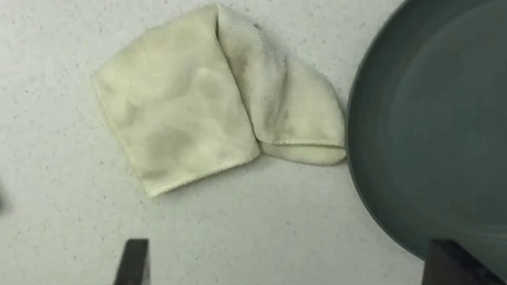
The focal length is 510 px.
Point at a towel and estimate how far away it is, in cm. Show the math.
Position in the image: (209, 100)
Endpoints: (104, 114), (321, 75)
Apparent span = √((321 − 104)² + (114 − 75)²) = 220 px
Real span ≈ 17.9 cm
Depth = focal length × real span ÷ apparent span = 510 × 17.9 ÷ 220 = 41.5 cm
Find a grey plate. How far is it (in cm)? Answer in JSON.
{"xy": [487, 122], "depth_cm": 39.7}
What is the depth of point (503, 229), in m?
0.421
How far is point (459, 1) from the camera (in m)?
0.368
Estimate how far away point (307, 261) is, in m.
0.476
